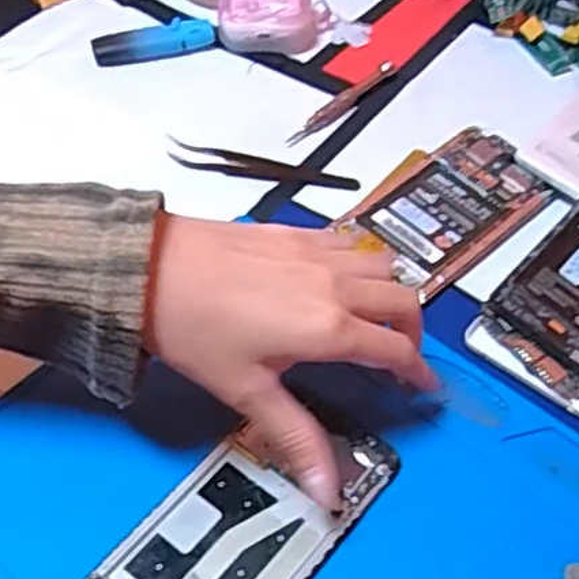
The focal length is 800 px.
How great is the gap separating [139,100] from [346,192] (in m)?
0.165

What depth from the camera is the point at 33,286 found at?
0.284m

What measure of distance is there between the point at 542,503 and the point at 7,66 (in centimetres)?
44.7

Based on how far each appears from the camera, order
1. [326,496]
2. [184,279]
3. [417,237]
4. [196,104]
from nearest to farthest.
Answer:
[184,279] < [326,496] < [417,237] < [196,104]

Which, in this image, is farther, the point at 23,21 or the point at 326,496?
the point at 23,21

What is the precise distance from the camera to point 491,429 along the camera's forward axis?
1.253 feet

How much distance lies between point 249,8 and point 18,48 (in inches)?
6.47

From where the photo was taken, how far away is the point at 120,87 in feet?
1.829

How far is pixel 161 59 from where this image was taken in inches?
22.35

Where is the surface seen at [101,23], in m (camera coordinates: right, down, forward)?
(-0.136, -0.191, 0.594)

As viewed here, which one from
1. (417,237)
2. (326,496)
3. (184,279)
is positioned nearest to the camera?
(184,279)

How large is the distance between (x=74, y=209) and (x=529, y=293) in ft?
0.801

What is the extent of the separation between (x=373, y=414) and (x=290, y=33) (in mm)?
304

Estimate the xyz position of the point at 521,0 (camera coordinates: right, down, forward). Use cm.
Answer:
(16.7, -20.7, 60.5)

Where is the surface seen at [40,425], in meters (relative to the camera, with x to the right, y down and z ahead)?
(-0.119, 0.065, 0.373)

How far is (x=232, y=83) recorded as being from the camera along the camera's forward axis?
0.557 metres

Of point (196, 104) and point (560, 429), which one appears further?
point (196, 104)

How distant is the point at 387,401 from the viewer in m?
0.387

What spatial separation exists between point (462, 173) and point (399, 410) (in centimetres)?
17.1

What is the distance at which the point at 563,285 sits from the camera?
0.428 metres

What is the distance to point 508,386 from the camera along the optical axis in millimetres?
399

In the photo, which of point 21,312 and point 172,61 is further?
point 172,61

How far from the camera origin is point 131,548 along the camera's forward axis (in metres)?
0.329
